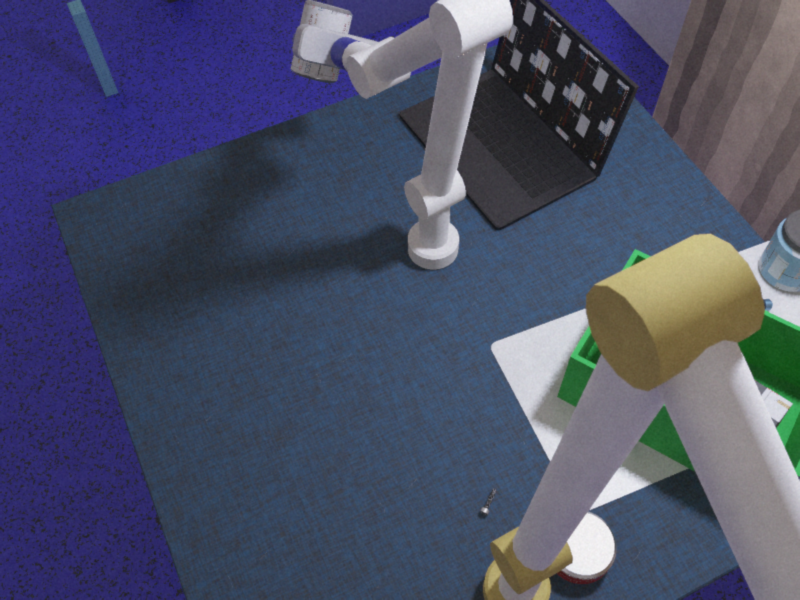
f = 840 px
Of the laptop seen at x=536, y=117 and the spot at pixel x=645, y=91, the one nearer the lens is the laptop seen at x=536, y=117.
The distance from the camera to the spot at pixel x=799, y=335 is one hundred ten centimetres.
Comparing how far the spot at pixel x=677, y=447 and the spot at pixel x=137, y=95 are from the camera, the farther is the spot at pixel x=137, y=95.
Measured from the camera, the spot at pixel x=505, y=203 is one hundred thirty-five centimetres away.
The distance from the camera to the spot at pixel x=736, y=253 is forty-two centimetres.
Going straight from the laptop seen at x=536, y=117 to the spot at pixel x=645, y=91 covers one hundred fifteen centimetres.
